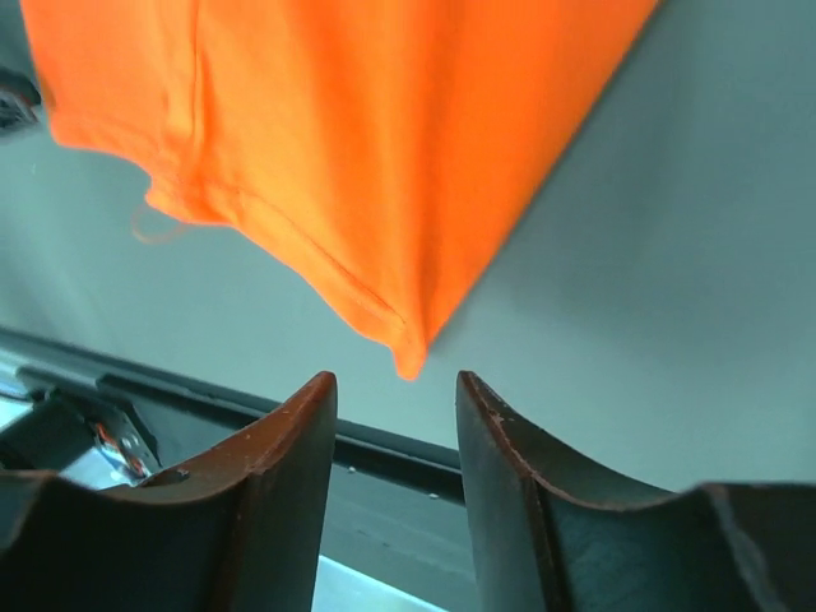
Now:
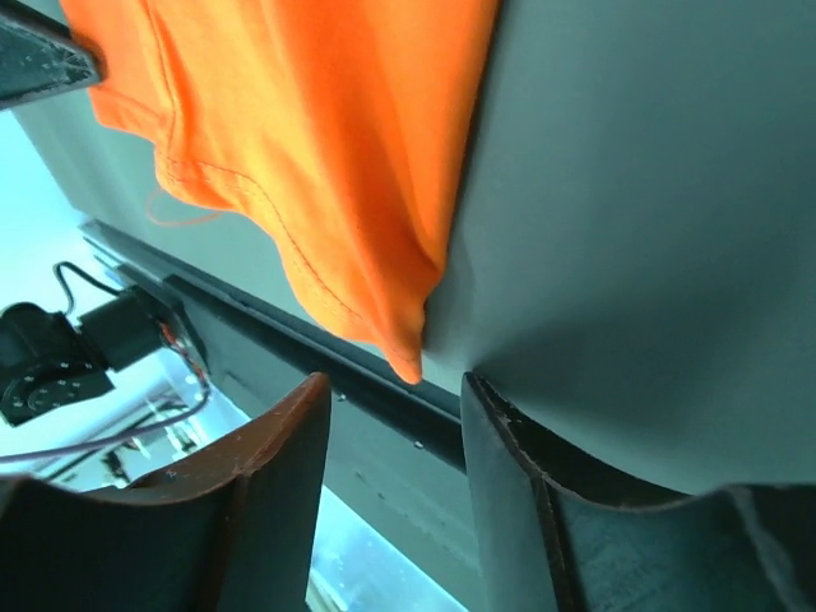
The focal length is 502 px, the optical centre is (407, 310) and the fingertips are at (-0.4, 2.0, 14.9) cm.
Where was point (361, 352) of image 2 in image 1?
[363, 428]
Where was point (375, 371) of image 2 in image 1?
[378, 444]
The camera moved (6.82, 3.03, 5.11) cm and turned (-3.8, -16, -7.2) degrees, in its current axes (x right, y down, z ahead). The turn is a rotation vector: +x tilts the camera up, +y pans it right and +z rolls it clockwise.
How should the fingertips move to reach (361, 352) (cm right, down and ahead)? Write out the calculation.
Match in image 1: (363, 428)
Lens distortion: small
With the camera's turn undone = (363, 428) rotated by (3.8, 16, 7.2) degrees = (491, 397)
Shift in x = 491 - 361 = 130 px
Pixels from centre = 491 - 407 = 84 px
Depth = (focal length * move right - pixels from centre * move ahead) / shift = (502 * 6.82 - 84 * 5.11) / 130 = (3423.64 - 429.24) / 130 = 2994.4 / 130 = 23.0 cm
Right of the camera = (x - centre x) * depth / focal length = (361 - 407) * 23.0 / 502 = -2.1 cm
Down from the camera = (y - centre y) * depth / focal length = (352 - 310) * 23.0 / 502 = 1.9 cm
Offset = (right, down, depth) - fingertips = (-2.1, 1.9, 23.0) - (-0.4, 2.0, 14.9) = (-1.7, -0.1, 8.1) cm
Would the fingertips close on that exact spot? no
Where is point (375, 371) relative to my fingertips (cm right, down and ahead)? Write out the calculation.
Match in image 1: (378, 444)
Lens distortion: small
With the camera's turn undone = (378, 444) rotated by (3.8, 16, 7.2) degrees = (504, 415)
Shift in x = 504 - 375 = 129 px
Pixels from centre = 504 - 407 = 97 px
Depth = (focal length * move right - pixels from centre * move ahead) / shift = (502 * 6.82 - 97 * 5.11) / 129 = (3423.64 - 495.67) / 129 = 2927.97 / 129 = 22.7 cm
Right of the camera = (x - centre x) * depth / focal length = (375 - 407) * 22.7 / 502 = -1.4 cm
Down from the camera = (y - centre y) * depth / focal length = (371 - 310) * 22.7 / 502 = 2.8 cm
Offset = (right, down, depth) - fingertips = (-1.4, 2.8, 22.7) - (-0.4, 2.0, 14.9) = (-1.0, 0.8, 7.8) cm
Would the fingertips close on that exact spot? no
